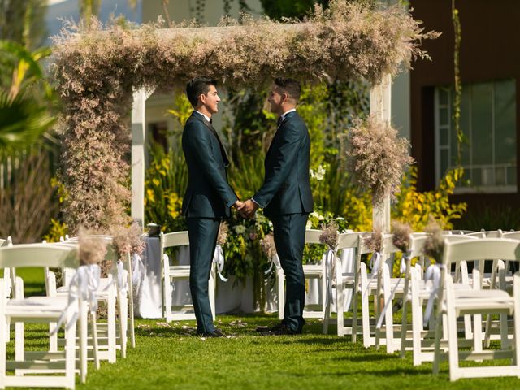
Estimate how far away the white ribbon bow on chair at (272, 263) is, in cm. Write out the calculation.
Edges: (277, 253), (265, 274)
Real size ≈ 25.1 cm
Size in pixels = sqrt((277 - 265)^2 + (274 - 253)^2) = 24 px
Focal length ≈ 1900 px
Depth = focal length * real size / size in pixels = 1900 * 25.1 / 24 = 1987.1 cm
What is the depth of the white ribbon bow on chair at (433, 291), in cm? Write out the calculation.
Edges: (430, 264), (428, 327)
Real size ≈ 38.9 cm
Size in pixels = sqrt((430 - 428)^2 + (327 - 264)^2) = 63 px
Depth = focal length * real size / size in pixels = 1900 * 38.9 / 63 = 1173.2 cm
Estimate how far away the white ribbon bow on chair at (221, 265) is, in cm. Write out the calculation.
Edges: (216, 244), (222, 281)
Real size ≈ 37.2 cm
Size in pixels = sqrt((222 - 216)^2 + (281 - 244)^2) = 37 px
Depth = focal length * real size / size in pixels = 1900 * 37.2 / 37 = 1910.3 cm
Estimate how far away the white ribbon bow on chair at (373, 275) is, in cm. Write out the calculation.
Edges: (376, 252), (369, 292)
Real size ≈ 31.1 cm
Size in pixels = sqrt((376 - 369)^2 + (292 - 252)^2) = 41 px
Depth = focal length * real size / size in pixels = 1900 * 31.1 / 41 = 1441.2 cm
